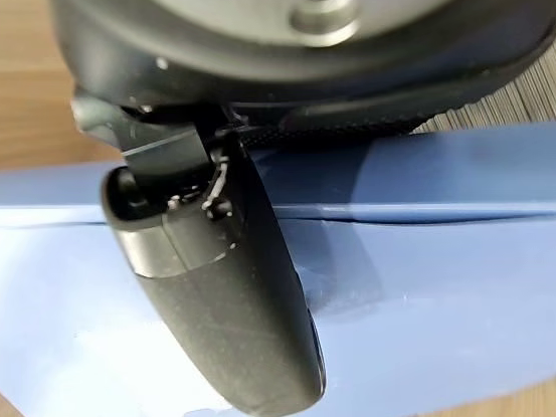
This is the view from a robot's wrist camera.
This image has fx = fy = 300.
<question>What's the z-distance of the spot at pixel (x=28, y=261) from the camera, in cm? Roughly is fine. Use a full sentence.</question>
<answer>Seen from the camera, the spot at pixel (x=28, y=261) lies at a depth of 10 centimeters.</answer>
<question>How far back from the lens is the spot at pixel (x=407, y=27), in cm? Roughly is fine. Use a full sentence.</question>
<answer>The spot at pixel (x=407, y=27) has a depth from the camera of 4 centimeters.</answer>
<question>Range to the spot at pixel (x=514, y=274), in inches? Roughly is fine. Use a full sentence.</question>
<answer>In camera coordinates, the spot at pixel (x=514, y=274) has a depth of 4 inches.</answer>
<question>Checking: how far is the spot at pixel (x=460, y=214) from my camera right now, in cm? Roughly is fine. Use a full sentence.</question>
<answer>The camera is separated from the spot at pixel (x=460, y=214) by 8 centimeters.</answer>
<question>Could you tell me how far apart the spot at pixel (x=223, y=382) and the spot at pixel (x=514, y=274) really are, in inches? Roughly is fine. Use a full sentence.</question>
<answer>The Euclidean distance from the spot at pixel (x=223, y=382) to the spot at pixel (x=514, y=274) measures 4 inches.</answer>
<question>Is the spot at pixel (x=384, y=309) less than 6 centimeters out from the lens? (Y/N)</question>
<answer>N</answer>
